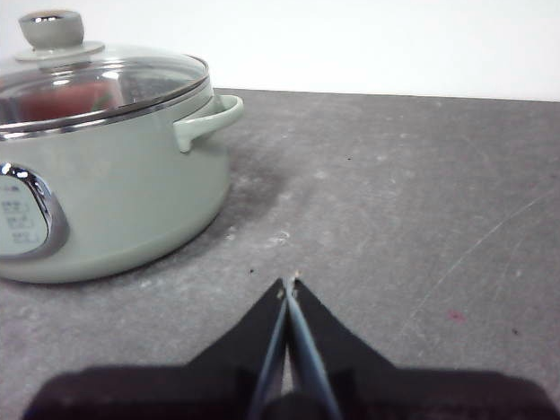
> Along the viewing direction, how far away is the pot at pixel column 111, row 194? Roughly is fine. Say it as you would aloud.
Twenty-nine centimetres
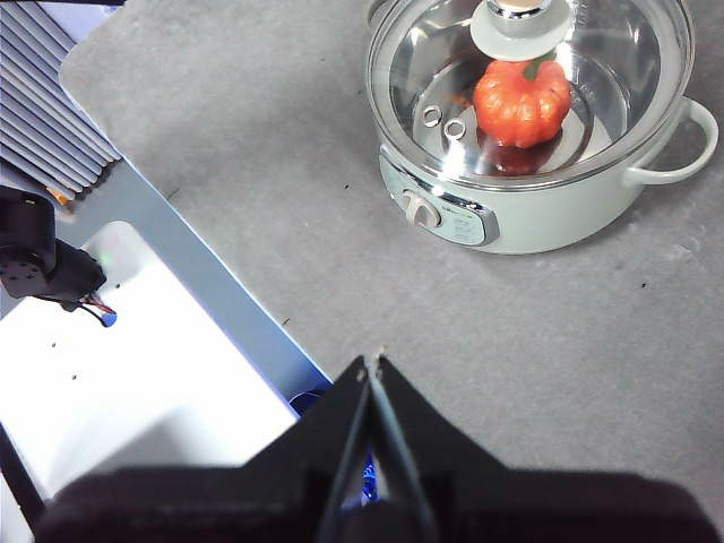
> Along the viewing direction, how far away is the pot at pixel column 543, row 215? Roughly is fine. Say it as you would aloud.
Thirty-eight centimetres
